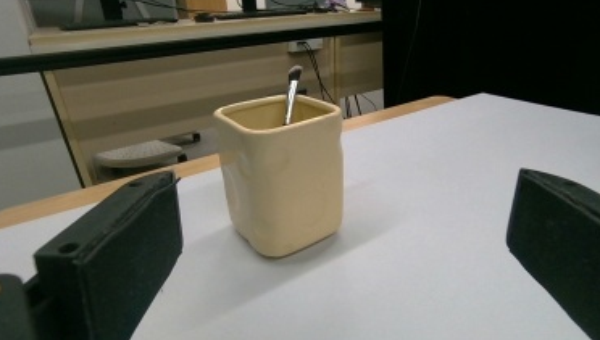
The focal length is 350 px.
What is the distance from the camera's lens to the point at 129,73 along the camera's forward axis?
128.5 cm

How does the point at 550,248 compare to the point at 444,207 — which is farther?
the point at 444,207

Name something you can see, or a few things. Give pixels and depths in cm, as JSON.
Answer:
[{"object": "cup", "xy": [283, 173], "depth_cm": 24.5}, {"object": "brush", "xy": [291, 92], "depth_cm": 30.3}]

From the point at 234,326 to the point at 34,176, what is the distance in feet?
4.370

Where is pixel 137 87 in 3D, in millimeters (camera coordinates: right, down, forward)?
(-612, -312, 1320)

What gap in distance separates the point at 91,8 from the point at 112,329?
81.87 inches

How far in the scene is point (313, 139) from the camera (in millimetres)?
249

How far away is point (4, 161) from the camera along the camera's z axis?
1.158 metres

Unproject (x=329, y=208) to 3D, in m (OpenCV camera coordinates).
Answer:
(0.024, 0.031, 0.284)

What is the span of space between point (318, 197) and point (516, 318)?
5.95 inches

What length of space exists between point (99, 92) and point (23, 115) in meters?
0.235

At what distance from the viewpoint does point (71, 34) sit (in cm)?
116.5

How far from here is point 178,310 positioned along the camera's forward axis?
0.786ft

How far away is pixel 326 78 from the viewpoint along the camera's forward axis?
1766 mm

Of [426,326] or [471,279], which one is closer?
[426,326]

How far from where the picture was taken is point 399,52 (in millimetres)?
1529

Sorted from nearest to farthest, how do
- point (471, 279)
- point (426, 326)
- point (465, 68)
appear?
point (426, 326) < point (471, 279) < point (465, 68)

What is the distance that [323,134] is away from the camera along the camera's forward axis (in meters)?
0.253
